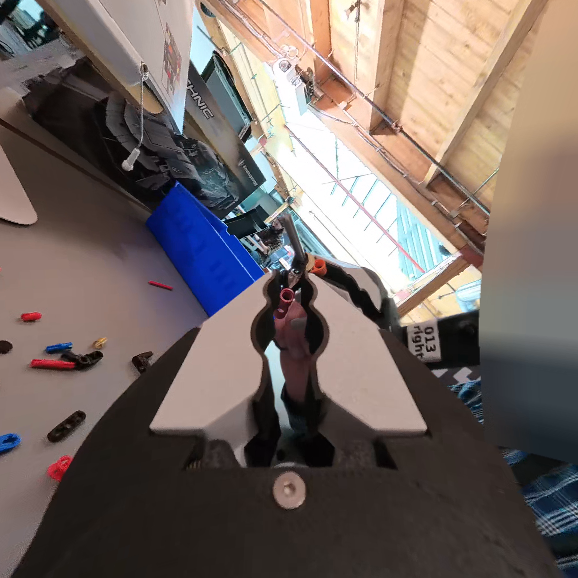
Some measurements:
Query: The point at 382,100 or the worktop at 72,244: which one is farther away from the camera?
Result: the point at 382,100
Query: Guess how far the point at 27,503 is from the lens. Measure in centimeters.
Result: 12.3 centimeters
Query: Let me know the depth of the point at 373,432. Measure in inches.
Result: 2.4 inches
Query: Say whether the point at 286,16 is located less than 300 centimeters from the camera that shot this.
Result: no
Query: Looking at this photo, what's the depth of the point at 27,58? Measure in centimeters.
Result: 25.2 centimeters
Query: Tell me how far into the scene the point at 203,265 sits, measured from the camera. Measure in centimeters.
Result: 48.2 centimeters
